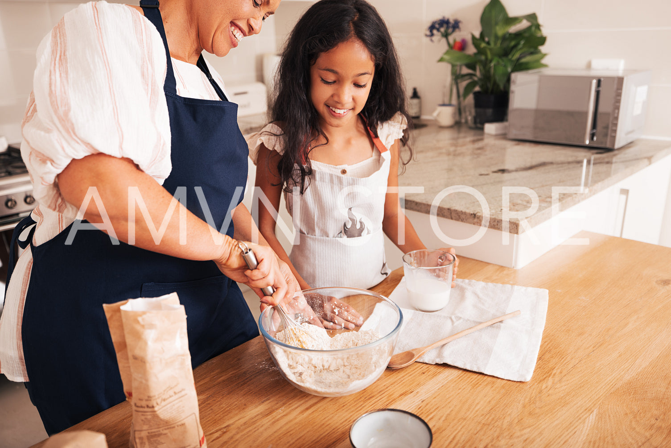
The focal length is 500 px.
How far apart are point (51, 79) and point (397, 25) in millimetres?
2266

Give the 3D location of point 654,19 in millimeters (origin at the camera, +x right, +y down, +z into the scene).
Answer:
(1191, -762, 1864)

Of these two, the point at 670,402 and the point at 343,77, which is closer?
the point at 670,402

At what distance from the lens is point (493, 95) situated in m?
2.22

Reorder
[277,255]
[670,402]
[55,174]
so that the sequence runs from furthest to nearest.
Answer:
[277,255]
[670,402]
[55,174]

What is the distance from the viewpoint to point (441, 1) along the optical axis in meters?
2.38

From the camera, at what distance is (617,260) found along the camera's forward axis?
3.79 ft

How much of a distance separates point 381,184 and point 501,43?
1.32m

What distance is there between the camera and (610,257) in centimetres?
117

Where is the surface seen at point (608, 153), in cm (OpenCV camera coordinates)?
(101, -26, 184)

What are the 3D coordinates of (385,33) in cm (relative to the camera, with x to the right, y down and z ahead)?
(11, -41, 108)

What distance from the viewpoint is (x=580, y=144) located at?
76.6 inches

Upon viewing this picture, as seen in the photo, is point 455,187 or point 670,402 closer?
point 670,402

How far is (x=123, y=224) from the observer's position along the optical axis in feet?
2.00

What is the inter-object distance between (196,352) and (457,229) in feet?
2.40

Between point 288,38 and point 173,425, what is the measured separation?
933 millimetres

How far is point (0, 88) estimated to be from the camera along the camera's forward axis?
6.73 ft

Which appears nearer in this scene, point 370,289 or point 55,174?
point 55,174

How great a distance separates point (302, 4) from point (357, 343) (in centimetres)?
225

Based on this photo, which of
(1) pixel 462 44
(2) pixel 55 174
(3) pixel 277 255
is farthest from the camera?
(1) pixel 462 44

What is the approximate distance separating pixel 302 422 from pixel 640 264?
35.0 inches

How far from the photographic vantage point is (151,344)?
1.57ft

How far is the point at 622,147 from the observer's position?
1903 millimetres
